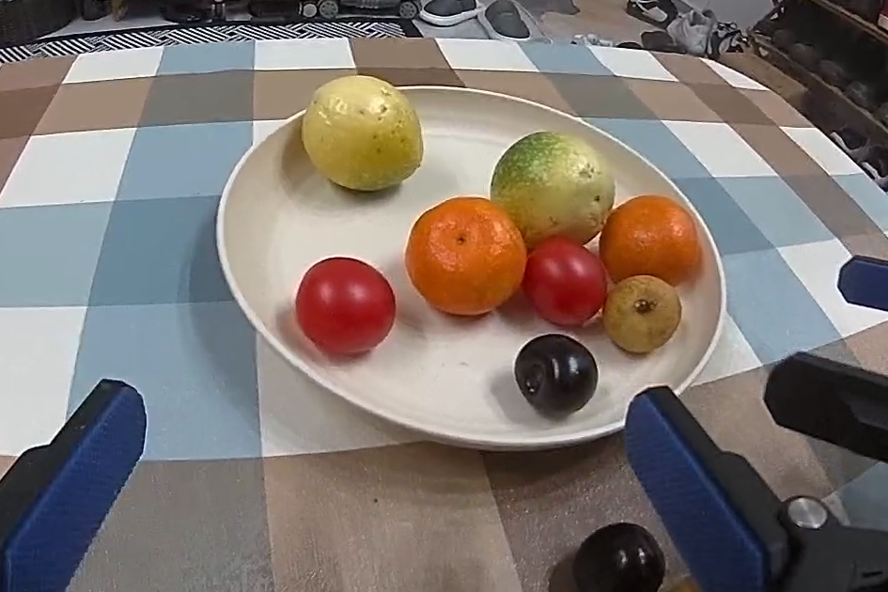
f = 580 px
1. Does the width of the green-yellow fruit at (361,128) exceed 0.02 metres? Answer yes or no.
Yes.
2. On the screen, to get to the green-yellow fruit at (361,128), which vertical direction does the plate at (439,378) need to take?
up
